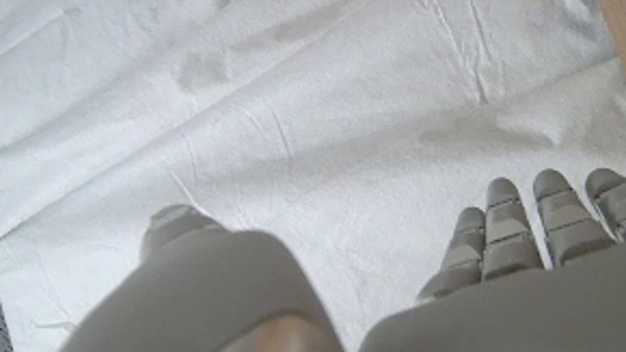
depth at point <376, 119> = 58.0 cm
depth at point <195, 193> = 64.1 cm
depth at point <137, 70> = 66.2 cm
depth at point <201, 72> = 60.4 cm
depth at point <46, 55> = 72.1 cm
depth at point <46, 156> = 70.7 cm
